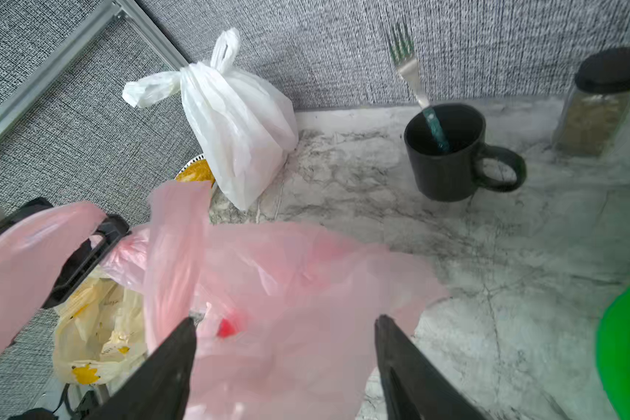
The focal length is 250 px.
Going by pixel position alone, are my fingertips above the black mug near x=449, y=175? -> no
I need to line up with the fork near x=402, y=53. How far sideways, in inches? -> 5.6 in right
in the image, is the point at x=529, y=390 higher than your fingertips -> no
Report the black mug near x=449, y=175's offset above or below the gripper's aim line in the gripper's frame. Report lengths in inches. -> 1.3 in down
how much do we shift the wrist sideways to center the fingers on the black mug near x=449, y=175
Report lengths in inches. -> 7.8 in right
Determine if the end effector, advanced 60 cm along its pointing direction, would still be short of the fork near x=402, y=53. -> no
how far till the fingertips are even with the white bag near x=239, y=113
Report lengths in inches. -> 16.6 in
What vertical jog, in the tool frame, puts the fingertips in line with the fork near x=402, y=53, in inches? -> 3.6 in up
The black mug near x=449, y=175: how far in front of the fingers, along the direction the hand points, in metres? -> 0.219 m
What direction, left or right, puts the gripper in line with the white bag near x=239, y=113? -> left
